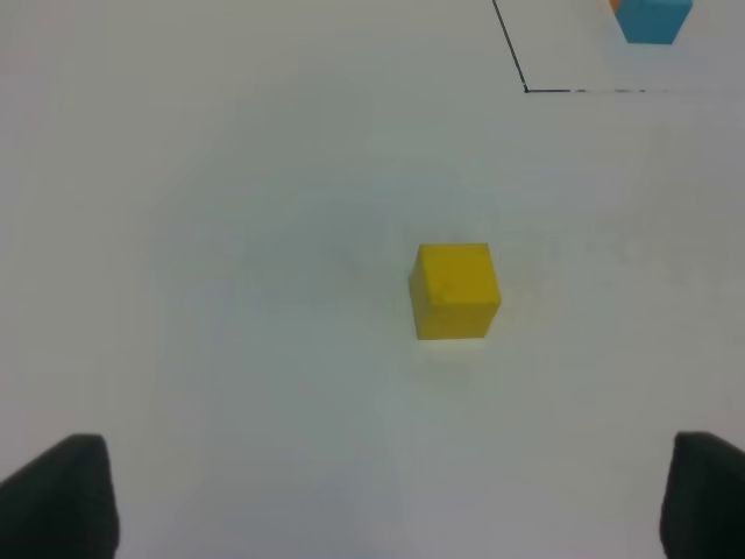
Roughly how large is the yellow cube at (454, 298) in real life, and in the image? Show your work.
Physical span ≈ 5.3 cm
Opposite edges: (453, 244), (456, 338)
Span in pixels = √((456 − 453)² + (338 − 244)²) = 94 px
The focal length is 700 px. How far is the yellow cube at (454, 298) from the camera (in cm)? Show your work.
Depth = focal length × physical span ÷ span in pixels = 700 × 5.3 ÷ 94 = 39.5 cm
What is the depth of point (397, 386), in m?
0.382
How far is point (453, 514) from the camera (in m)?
0.346
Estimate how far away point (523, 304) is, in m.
0.419
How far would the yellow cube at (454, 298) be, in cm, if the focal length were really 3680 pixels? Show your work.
Depth = focal length × physical span ÷ span in pixels = 3680 × 5.3 ÷ 94 = 207.5 cm
